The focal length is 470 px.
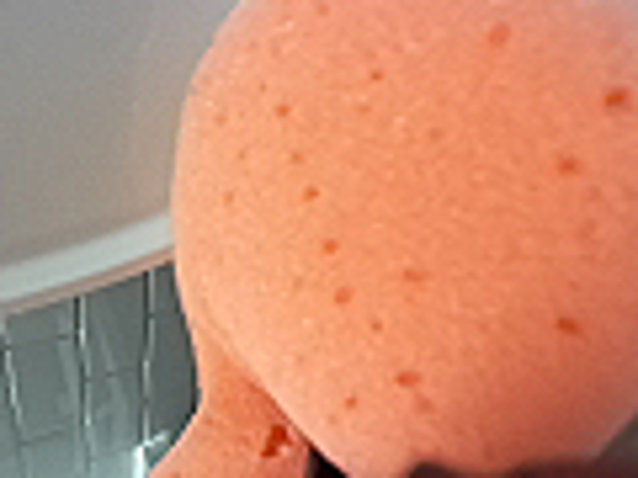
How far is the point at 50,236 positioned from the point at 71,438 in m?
0.54

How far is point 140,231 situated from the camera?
17.4 centimetres

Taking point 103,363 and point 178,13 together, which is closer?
point 178,13

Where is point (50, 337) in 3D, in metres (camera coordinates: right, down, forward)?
(-0.300, 0.110, 0.493)

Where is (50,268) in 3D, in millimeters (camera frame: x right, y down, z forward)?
(-98, 11, 162)

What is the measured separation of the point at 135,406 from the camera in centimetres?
61.8

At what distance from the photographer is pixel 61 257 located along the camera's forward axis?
16.4 cm

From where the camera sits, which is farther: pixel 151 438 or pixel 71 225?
pixel 151 438

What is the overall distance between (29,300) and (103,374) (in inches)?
18.18

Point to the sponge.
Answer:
(443, 231)

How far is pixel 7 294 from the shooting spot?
6.06 inches

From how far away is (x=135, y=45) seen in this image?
15.7 centimetres

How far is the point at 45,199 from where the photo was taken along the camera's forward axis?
0.525 feet

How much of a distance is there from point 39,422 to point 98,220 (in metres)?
0.50

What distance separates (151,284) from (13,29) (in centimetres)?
42.8

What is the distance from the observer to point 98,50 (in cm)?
15.3

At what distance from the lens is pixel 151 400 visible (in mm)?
632

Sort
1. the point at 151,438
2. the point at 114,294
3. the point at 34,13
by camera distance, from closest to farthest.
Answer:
the point at 34,13, the point at 114,294, the point at 151,438
